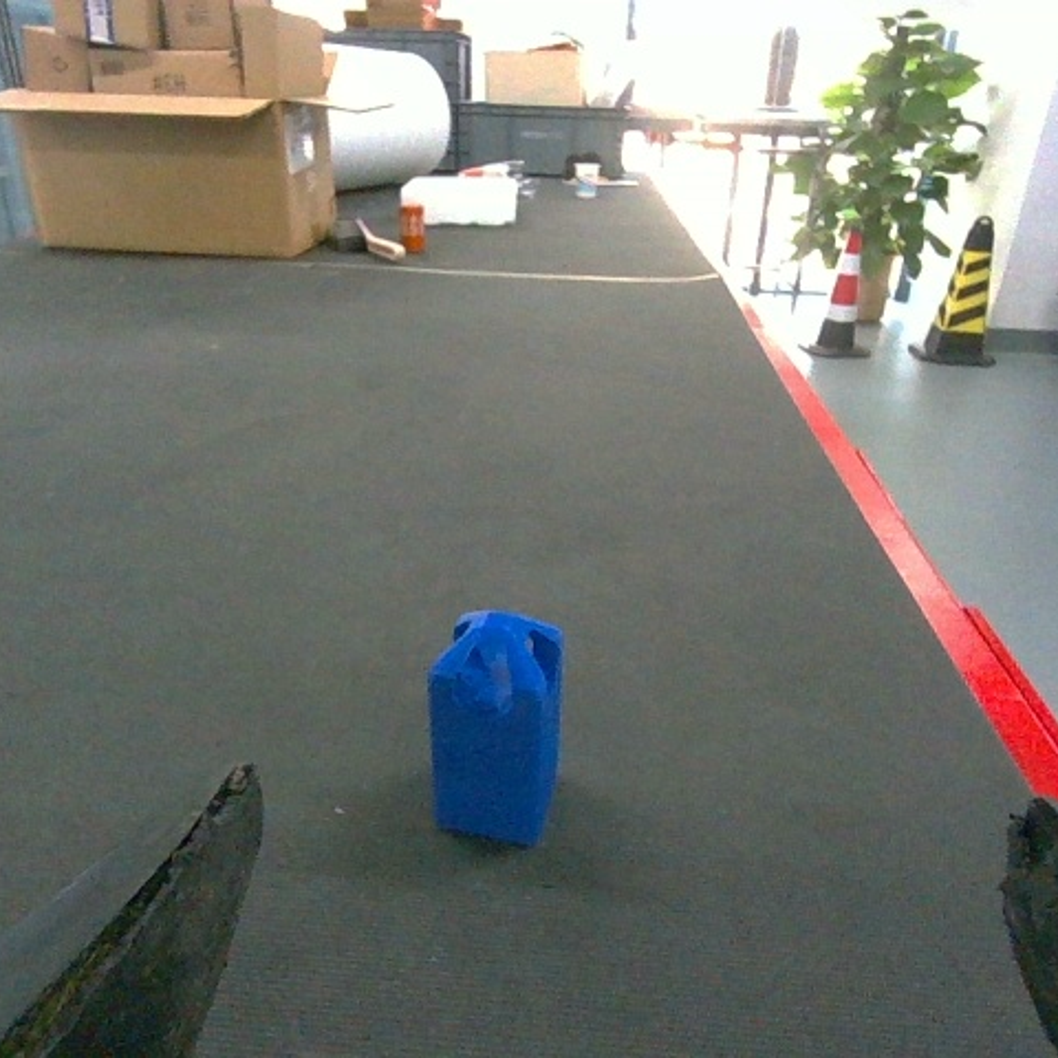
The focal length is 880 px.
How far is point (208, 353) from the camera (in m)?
0.982
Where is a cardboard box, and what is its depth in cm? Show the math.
Location: (56, 60)
Edge pixels: (25, 59), (87, 59)
Apparent span = 87 - 25 = 62 px
Physical span ~ 9.8 cm
Depth = focal length * physical span / apparent span = 880 * 9.8 / 62 = 139.1 cm
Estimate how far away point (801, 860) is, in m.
0.358
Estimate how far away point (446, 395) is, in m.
0.882
